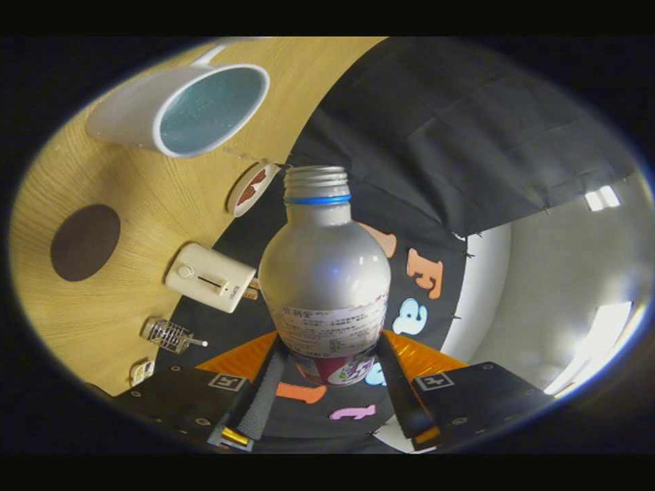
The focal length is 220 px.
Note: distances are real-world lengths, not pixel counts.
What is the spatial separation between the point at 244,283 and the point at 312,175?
0.435 m

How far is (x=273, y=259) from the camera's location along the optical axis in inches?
3.82

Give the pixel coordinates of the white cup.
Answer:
[183,109]

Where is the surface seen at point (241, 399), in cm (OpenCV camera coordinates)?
(-3.3, 6.8, 6.1)

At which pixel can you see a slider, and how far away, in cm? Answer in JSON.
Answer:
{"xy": [211, 277], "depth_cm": 43.0}

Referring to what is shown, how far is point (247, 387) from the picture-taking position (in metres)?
0.069

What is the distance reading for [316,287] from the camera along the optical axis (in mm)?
88

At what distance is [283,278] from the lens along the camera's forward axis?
0.303ft

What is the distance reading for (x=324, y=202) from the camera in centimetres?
9.0

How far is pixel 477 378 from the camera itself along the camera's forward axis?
0.062 m

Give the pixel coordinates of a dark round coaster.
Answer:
(85, 243)

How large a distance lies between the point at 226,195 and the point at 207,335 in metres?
0.571

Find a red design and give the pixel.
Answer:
(252, 189)

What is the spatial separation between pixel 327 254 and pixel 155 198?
258mm

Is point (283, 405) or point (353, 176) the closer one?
point (283, 405)

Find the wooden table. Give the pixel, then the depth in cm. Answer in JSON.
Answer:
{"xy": [156, 198], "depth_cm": 21.5}

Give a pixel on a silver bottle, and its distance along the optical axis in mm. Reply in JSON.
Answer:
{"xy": [325, 273], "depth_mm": 88}

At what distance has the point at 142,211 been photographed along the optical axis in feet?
0.651

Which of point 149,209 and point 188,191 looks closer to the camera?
point 149,209

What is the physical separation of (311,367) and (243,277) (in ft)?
1.291

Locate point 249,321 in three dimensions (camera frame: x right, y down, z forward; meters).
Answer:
(-0.283, 0.313, 0.730)

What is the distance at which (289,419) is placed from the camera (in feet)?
2.113

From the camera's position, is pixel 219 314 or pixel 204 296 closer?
pixel 204 296
